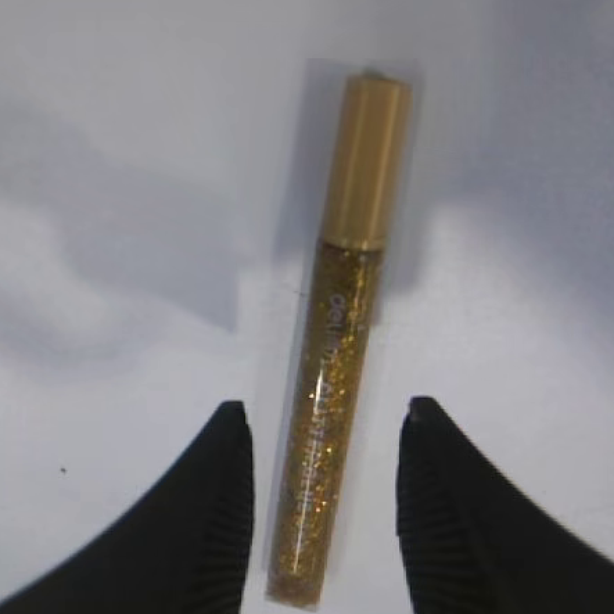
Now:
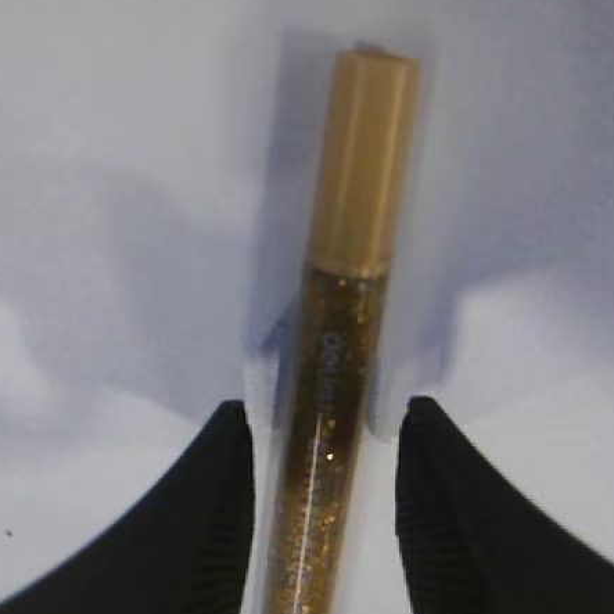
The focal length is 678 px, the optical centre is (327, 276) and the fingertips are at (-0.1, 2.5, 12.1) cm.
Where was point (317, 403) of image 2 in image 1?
[325, 352]
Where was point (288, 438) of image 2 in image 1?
[300, 382]
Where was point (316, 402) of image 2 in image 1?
[324, 351]
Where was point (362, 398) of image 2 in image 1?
[361, 351]
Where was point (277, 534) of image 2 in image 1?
[288, 467]
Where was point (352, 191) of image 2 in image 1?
[356, 184]
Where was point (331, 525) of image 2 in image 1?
[333, 458]
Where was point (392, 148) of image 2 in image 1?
[388, 150]
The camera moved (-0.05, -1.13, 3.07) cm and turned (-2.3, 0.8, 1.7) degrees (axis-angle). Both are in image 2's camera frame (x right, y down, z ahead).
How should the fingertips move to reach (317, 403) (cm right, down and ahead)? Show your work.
Same point in image 1: (325, 352)
Lens distortion: small
With the camera's turn undone = (325, 352) rotated by (2.3, -0.8, -1.7) degrees = (317, 325)
Disparity in y = 325 - 403 = -78 px
Pixels from centre = 325 - 276 = 49 px
Depth = (focal length * move down - pixels from centre * move ahead) / disparity = (678 * (-1.13) - 49 * 3.07) / (-78) = (-766.14 - 150.43) / (-78) = -916.57 / (-78) = 11.8 cm
Right of the camera = (x - centre x) * depth / focal length = (317 - 327) * 11.8 / 678 = -0.2 cm
Down from the camera = (y - centre y) * depth / focal length = (403 - 276) * 11.8 / 678 = 2.2 cm
From the fingertips = (right, down, depth) - fingertips = (-0.2, 2.2, 11.8) - (-0.1, 2.5, 12.1) = (-0.1, -0.3, -0.3) cm
Between the fingers? yes
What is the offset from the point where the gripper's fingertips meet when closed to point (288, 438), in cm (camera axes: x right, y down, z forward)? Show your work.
Same point in image 1: (300, 382)
Lens distortion: small
With the camera's turn undone = (300, 382) rotated by (2.3, -0.8, -1.7) degrees = (293, 355)
Disparity in y = 355 - 438 = -83 px
Pixels from centre = 355 - 276 = 79 px
Depth = (focal length * move down - pixels from centre * move ahead) / disparity = (678 * (-1.13) - 79 * 3.07) / (-83) = (-766.14 - 242.53) / (-83) = -1008.67 / (-83) = 12.2 cm
Right of the camera = (x - centre x) * depth / focal length = (288 - 327) * 12.2 / 678 = -0.7 cm
Down from the camera = (y - centre y) * depth / focal length = (438 - 276) * 12.2 / 678 = 2.9 cm
From the fingertips = (right, down, depth) - fingertips = (-0.7, 2.9, 12.2) - (-0.1, 2.5, 12.1) = (-0.6, 0.4, 0.1) cm
Between the fingers? yes
